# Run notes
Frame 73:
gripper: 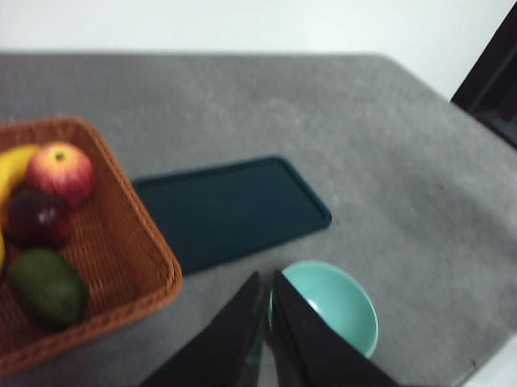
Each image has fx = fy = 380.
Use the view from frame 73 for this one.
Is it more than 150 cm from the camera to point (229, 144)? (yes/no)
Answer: no
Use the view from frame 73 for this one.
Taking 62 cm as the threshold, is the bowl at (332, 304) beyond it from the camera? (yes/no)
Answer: no
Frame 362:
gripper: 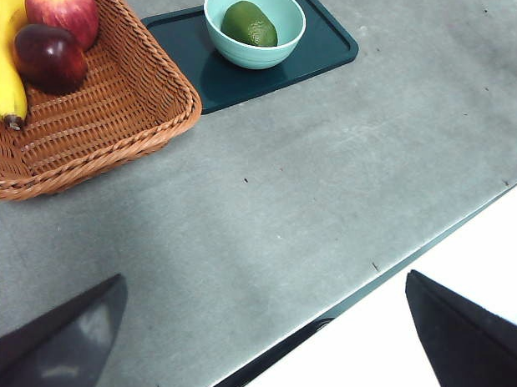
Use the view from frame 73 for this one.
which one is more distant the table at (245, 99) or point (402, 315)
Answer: table at (245, 99)
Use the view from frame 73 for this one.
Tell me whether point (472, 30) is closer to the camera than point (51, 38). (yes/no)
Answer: no
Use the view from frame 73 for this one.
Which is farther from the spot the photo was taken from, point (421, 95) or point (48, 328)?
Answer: point (421, 95)
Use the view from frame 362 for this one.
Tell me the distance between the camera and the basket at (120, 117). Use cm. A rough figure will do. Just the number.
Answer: 40
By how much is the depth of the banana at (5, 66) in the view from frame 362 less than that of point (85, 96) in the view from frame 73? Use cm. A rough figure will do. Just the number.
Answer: 27
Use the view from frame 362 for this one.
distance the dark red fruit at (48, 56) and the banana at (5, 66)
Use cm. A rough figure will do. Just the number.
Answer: 4
